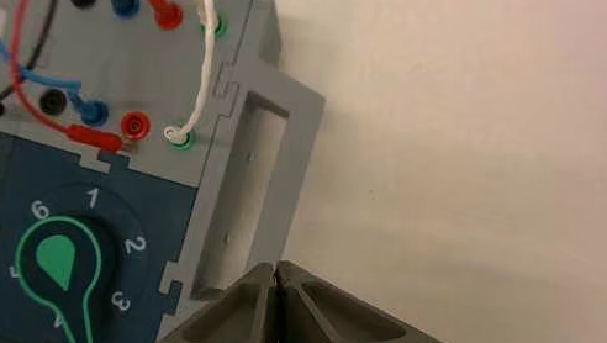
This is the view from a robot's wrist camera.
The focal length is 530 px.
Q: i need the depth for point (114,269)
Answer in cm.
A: 23.9 centimeters
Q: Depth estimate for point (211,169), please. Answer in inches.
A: 9.7 inches
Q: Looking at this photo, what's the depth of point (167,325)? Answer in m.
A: 0.241 meters
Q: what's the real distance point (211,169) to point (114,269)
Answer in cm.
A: 6.6 centimeters
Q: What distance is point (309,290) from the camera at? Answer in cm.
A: 11.5 centimeters
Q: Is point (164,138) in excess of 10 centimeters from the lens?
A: yes
